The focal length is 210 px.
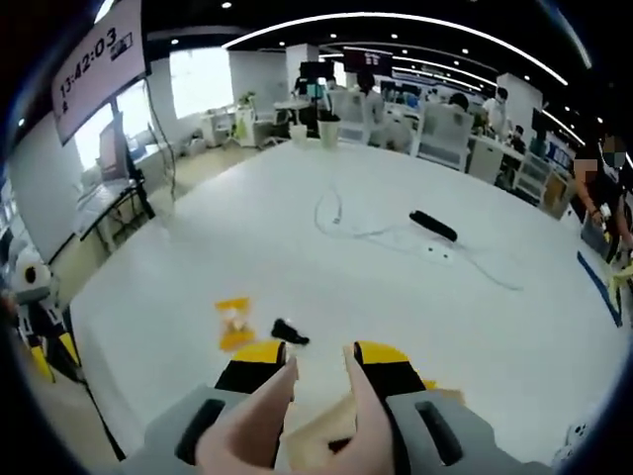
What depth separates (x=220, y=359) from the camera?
0.220m

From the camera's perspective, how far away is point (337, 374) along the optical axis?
0.700 ft

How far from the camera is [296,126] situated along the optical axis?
818mm

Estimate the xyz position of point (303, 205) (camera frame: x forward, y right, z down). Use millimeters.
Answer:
(478, -39, -92)

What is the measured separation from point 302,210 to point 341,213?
0.289 ft

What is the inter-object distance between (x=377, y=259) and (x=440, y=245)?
0.148 m

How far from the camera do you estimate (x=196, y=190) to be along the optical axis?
0.574 m

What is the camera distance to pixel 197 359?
0.215 m

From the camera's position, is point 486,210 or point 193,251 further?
point 486,210

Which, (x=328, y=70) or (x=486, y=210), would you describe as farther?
(x=328, y=70)

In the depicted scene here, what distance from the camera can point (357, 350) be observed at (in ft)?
0.302

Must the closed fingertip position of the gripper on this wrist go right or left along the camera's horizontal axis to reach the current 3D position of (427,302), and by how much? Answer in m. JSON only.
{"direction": "right", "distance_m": 0.152}

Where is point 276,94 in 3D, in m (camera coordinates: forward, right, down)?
(4.634, -1.215, -4.195)

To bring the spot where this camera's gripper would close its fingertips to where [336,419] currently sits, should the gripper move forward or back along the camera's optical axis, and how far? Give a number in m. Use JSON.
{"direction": "forward", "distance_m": 0.042}

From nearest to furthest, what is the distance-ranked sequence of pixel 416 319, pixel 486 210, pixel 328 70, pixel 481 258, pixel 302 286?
pixel 416 319, pixel 302 286, pixel 481 258, pixel 486 210, pixel 328 70

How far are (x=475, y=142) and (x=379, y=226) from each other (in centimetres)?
240.2

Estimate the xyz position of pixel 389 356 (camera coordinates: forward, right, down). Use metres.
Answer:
(0.083, 0.032, 0.051)

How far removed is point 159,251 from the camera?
1.205 feet

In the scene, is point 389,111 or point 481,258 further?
point 389,111

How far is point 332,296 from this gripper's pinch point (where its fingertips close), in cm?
17.1

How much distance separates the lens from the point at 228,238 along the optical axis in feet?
1.292

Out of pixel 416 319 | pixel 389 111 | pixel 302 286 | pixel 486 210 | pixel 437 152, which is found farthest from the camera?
pixel 389 111

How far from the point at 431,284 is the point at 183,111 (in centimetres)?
510.4

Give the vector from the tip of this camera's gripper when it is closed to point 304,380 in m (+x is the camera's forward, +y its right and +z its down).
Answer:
(0.080, -0.030, 0.102)

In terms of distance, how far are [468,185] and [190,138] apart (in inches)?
193.34

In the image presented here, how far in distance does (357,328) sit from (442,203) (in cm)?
43.4

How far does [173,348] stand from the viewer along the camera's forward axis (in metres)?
0.220
